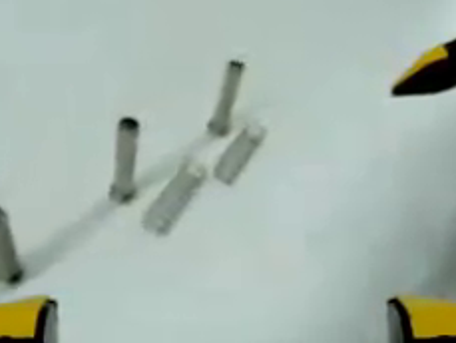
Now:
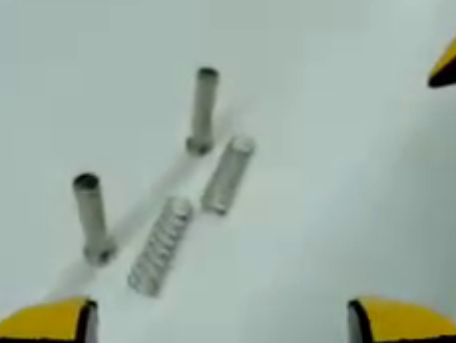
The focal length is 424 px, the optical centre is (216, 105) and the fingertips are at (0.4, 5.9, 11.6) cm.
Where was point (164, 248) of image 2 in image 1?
[175, 203]
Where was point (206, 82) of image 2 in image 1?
[233, 73]
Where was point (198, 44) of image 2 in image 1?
[230, 46]
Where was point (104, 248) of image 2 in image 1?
[128, 190]
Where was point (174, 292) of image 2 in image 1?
[179, 236]
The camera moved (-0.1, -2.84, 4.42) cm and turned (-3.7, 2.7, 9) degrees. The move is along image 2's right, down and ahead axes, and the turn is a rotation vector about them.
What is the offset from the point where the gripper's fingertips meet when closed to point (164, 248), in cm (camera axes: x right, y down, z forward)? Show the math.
Same point in image 1: (175, 203)
Lens distortion: too large to triangulate
Depth ~ 20.5 cm
Right of the camera ~ -2.6 cm
Down from the camera ~ 7.2 cm
From the fingertips = (right, down, depth) - fingertips = (-2.6, 7.2, 20.5) - (0.4, 5.9, 11.6) = (-3.0, 1.3, 8.9) cm
Between the fingers? no
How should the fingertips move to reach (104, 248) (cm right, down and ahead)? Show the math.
Same point in image 1: (128, 190)
Lens distortion: too large to triangulate
Depth ~ 19.0 cm
Right of the camera ~ -5.3 cm
Down from the camera ~ 6.8 cm
From the fingertips = (right, down, depth) - fingertips = (-5.3, 6.8, 19.0) - (0.4, 5.9, 11.6) = (-5.7, 0.9, 7.4) cm
Between the fingers? no
